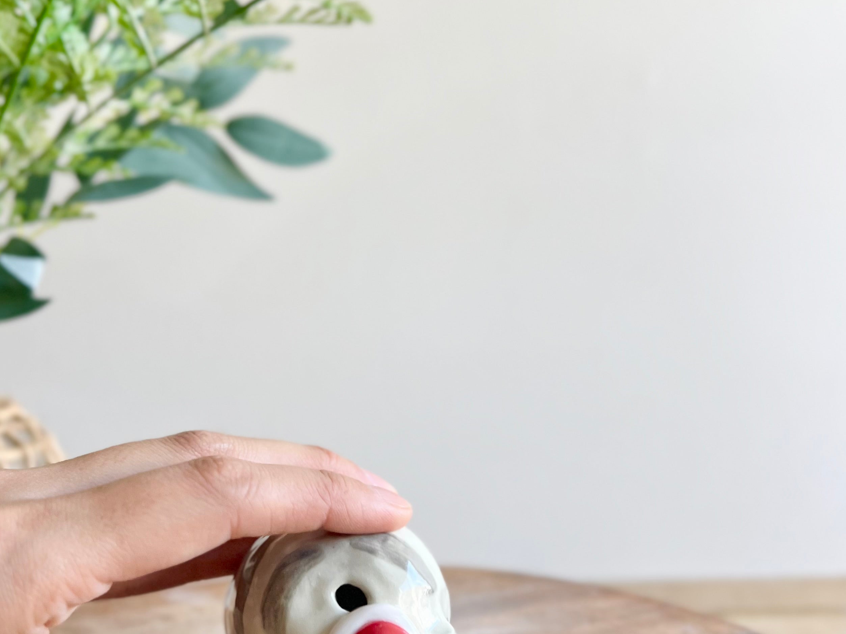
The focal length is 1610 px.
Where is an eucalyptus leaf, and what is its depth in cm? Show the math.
Pixel: (192, 163)
Edges: (132, 147), (271, 196)
Apparent span = sqrt((271 - 132)**2 + (196 - 147)**2) = 147 px
Real span ~ 5.1 cm
Depth = focal length * real span / apparent span = 1610 * 5.1 / 147 = 55.9 cm
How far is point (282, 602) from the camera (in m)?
0.40
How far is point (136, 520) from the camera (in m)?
0.37
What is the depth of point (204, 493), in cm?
37.8
